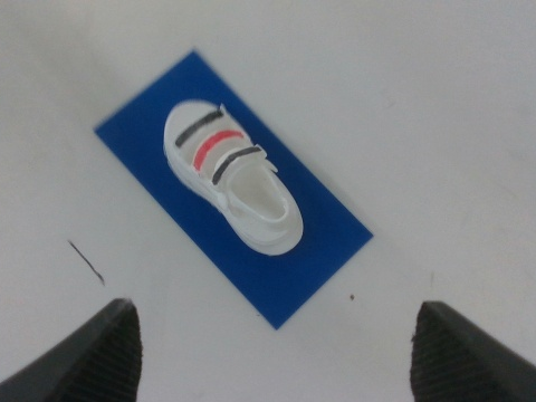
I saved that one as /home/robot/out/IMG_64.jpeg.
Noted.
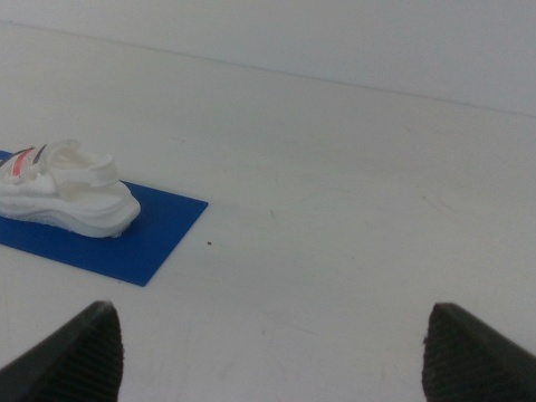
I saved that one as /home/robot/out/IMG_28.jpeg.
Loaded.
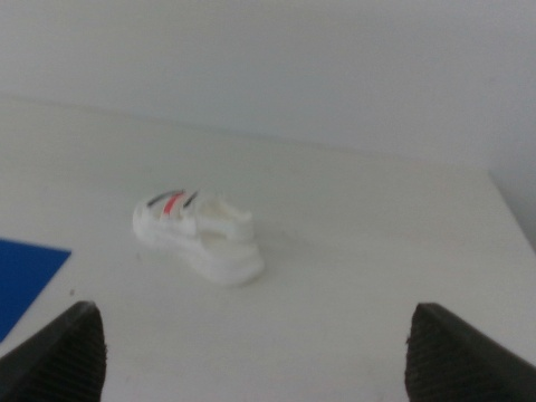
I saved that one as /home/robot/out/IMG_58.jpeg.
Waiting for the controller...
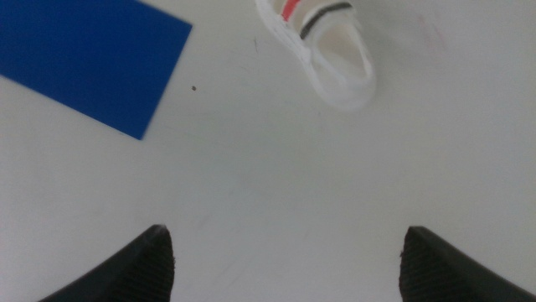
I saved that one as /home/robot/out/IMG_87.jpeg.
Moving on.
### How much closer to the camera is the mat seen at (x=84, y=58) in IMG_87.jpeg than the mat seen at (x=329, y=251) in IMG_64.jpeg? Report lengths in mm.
60 mm

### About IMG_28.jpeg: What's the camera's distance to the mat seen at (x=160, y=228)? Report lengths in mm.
Roughly 362 mm

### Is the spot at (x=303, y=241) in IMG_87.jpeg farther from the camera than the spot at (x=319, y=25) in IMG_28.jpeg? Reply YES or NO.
NO

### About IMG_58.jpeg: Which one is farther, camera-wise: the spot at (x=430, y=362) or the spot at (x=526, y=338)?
The spot at (x=526, y=338)

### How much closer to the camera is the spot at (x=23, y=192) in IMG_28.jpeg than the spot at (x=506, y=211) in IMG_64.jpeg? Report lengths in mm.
54 mm

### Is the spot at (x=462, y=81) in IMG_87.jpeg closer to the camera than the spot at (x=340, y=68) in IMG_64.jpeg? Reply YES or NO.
YES

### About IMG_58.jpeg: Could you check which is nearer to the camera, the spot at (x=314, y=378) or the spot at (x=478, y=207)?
The spot at (x=314, y=378)

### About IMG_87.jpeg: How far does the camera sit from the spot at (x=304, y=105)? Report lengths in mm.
Roughly 311 mm

